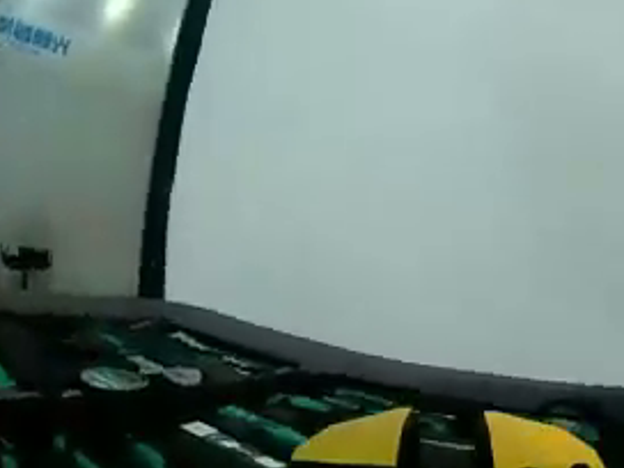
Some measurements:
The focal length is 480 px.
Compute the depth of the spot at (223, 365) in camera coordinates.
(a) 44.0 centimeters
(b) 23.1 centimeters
a
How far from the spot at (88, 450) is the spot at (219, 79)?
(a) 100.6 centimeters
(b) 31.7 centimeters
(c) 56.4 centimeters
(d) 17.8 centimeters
a
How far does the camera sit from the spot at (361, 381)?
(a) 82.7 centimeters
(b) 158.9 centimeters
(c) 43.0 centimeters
c
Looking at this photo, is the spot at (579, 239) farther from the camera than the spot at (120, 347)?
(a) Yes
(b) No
a
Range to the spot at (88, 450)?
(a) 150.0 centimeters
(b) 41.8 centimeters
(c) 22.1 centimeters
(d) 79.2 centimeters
c
